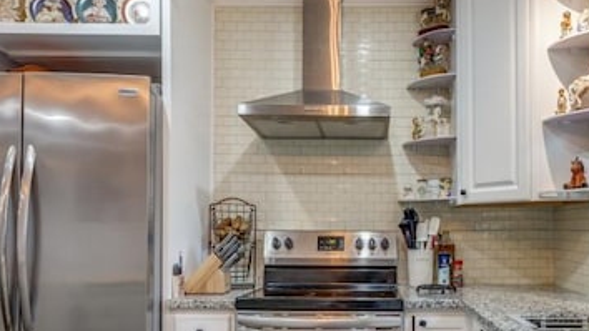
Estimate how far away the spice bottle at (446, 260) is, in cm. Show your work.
Endpoints: (447, 231), (443, 286)
Real size: about 29.9 cm
Apparent size = sqrt((447 - 443)^2 + (286 - 231)^2) = 55 px
Focal length: about 520 px
Distance from the camera = focal length * real size / apparent size = 520 * 29.9 / 55 = 282.7 cm
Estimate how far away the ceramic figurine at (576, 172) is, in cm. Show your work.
Endpoints: (580, 157), (572, 189)
Real size: about 14.9 cm
Apparent size = sqrt((580 - 572)^2 + (189 - 157)^2) = 33 px
Distance from the camera = focal length * real size / apparent size = 520 * 14.9 / 33 = 234.8 cm
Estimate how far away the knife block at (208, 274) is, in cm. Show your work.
Endpoints: (182, 286), (228, 285)
Real size: about 22.5 cm
Apparent size = sqrt((228 - 182)^2 + (286 - 285)^2) = 46 px
Distance from the camera = focal length * real size / apparent size = 520 * 22.5 / 46 = 254.3 cm
